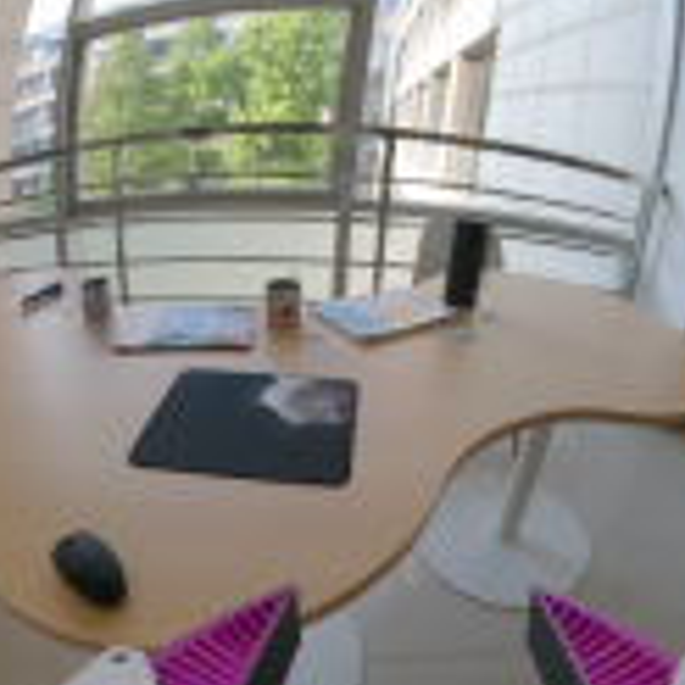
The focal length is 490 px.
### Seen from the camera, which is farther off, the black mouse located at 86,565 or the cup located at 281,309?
the cup

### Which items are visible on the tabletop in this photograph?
The tabletop holds a computer mouse, a mouse mat, two mugs, two magazines or booklets, a tall black object and a few small items.

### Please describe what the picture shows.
The picture shows a curved wooden table with various objects on it, set beside a metal railing and large windows overlooking trees and buildings, with magenta gripper fingers at the bottom edge.

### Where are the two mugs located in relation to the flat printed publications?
One mug stands to the left of the left publication, and the other stands between the two publications.

